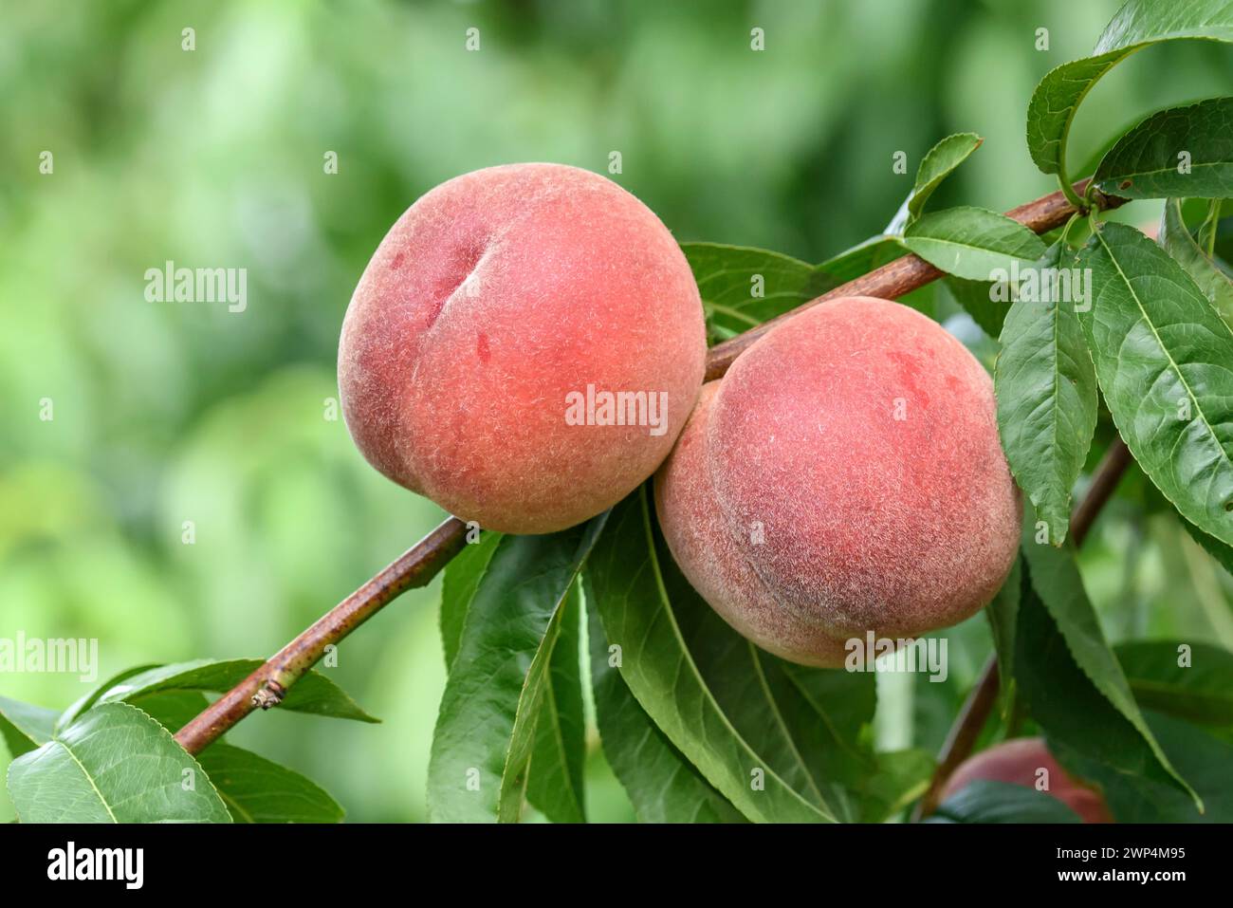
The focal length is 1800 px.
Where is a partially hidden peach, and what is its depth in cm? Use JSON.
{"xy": [842, 483], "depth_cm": 34.2}
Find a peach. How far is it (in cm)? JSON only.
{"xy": [523, 347], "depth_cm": 34.5}
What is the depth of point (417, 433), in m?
0.35
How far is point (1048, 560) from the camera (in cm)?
41.3
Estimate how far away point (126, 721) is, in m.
0.36
